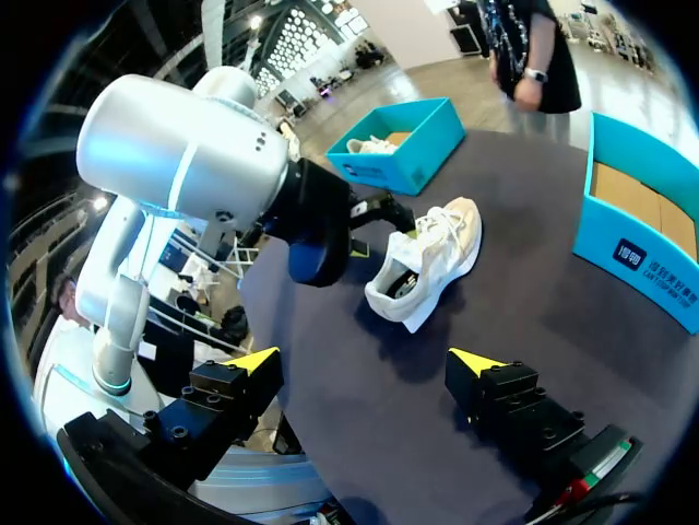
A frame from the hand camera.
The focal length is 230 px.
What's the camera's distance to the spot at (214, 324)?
It's roughly 107.7 inches from the lens.
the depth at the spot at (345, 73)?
I'd estimate 214.3 inches.
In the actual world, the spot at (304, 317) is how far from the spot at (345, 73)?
Just about 318.1 inches.
